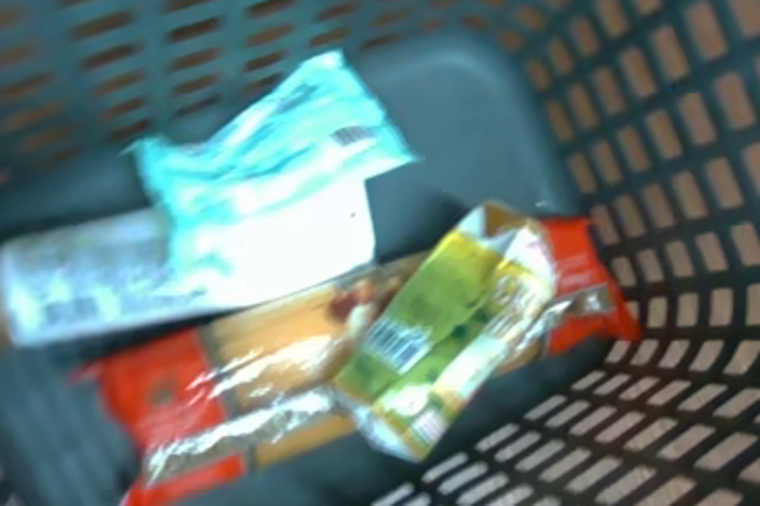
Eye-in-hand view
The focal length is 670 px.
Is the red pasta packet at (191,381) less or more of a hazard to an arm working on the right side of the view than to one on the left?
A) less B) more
A) less
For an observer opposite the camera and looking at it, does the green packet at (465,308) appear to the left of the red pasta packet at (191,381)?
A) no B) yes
B) yes
